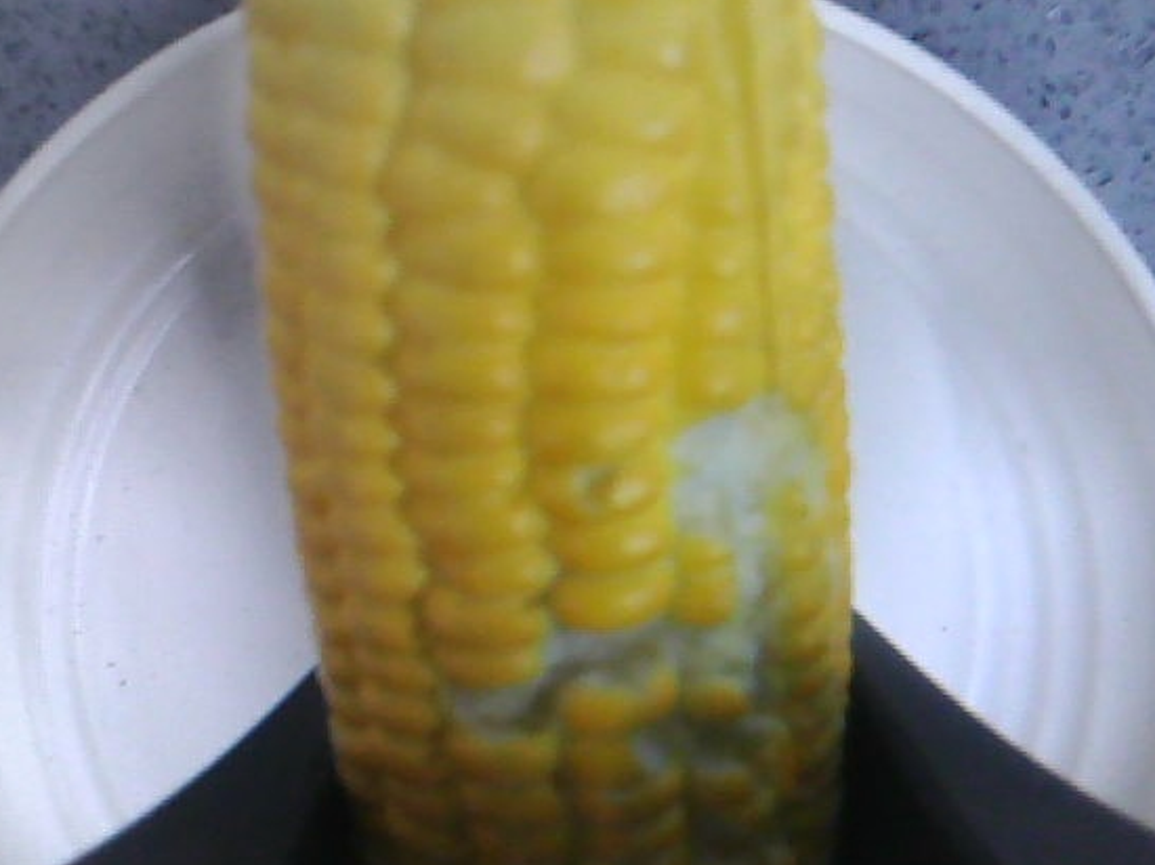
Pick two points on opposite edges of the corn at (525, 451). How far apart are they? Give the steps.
Real size ≈ 4.6 cm
Edges: (290, 469), (845, 428)
Apparent size = √((845 - 290)² + (469 - 428)²) = 557 px
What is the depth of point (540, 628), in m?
0.078
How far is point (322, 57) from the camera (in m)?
0.074
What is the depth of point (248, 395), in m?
0.162
